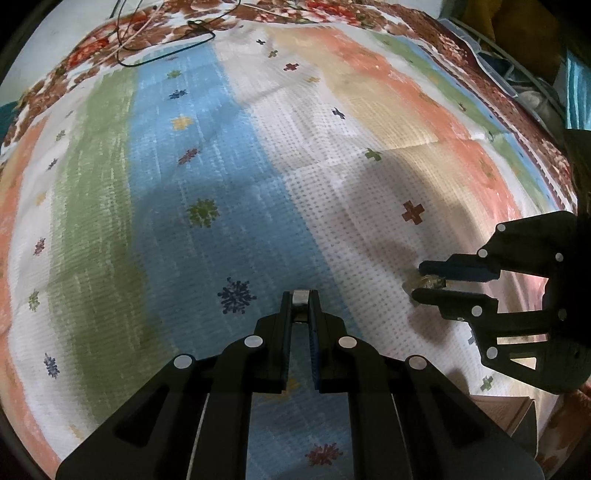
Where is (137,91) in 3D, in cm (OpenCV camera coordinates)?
(-20.4, -19.1, 18.1)

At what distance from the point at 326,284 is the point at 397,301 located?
1.91 inches

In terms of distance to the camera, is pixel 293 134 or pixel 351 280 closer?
pixel 351 280

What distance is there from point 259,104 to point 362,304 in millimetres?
187

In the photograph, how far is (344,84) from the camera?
0.215m

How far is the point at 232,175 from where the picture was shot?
14.9 centimetres

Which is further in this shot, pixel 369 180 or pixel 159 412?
pixel 369 180

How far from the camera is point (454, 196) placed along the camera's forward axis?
17.3cm

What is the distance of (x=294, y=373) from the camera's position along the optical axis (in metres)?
0.112

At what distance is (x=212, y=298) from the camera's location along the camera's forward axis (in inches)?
4.75

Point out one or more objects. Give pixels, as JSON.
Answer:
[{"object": "small silver ring", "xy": [301, 303]}]

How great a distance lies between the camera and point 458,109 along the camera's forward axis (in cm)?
26.9

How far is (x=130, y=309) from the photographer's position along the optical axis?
0.109 meters

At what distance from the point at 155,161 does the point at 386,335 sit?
0.691 ft

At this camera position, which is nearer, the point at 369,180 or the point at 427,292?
the point at 427,292

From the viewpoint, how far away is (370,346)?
7.2 centimetres

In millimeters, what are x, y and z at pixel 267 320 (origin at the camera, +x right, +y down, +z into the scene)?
(-14, 33, 93)

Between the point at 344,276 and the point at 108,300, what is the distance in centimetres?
15.7
